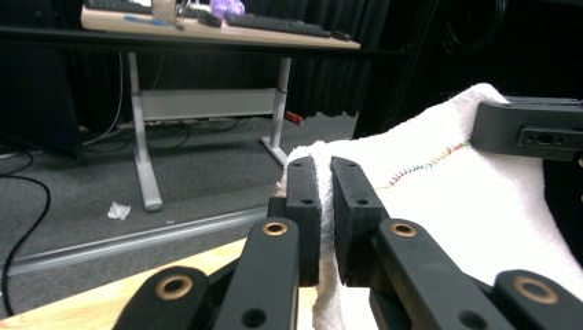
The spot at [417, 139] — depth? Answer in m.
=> 0.167
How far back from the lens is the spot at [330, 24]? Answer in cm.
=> 205.9
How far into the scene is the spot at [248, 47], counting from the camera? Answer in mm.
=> 931
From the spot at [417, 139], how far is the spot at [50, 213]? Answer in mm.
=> 1456
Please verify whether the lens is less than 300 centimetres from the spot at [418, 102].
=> yep
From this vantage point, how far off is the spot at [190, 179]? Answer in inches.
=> 59.1
